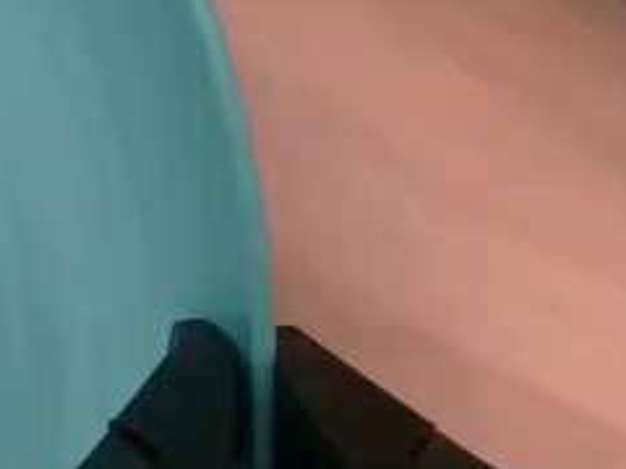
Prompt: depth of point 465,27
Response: It's about 4.8 inches away.

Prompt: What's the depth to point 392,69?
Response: It's about 4.7 inches away.

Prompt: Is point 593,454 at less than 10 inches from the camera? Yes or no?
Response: yes

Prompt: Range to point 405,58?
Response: Maybe 4.7 inches.

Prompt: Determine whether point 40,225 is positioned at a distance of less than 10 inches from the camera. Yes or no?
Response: yes

